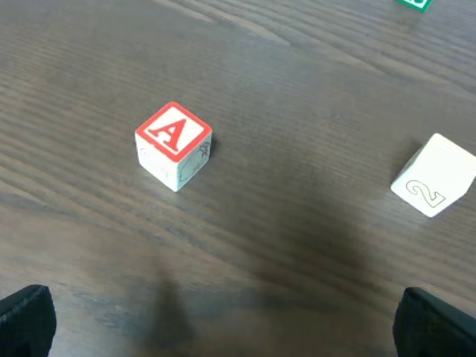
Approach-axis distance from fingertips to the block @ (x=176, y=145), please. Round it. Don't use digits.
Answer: eleven centimetres
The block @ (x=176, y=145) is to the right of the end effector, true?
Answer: no
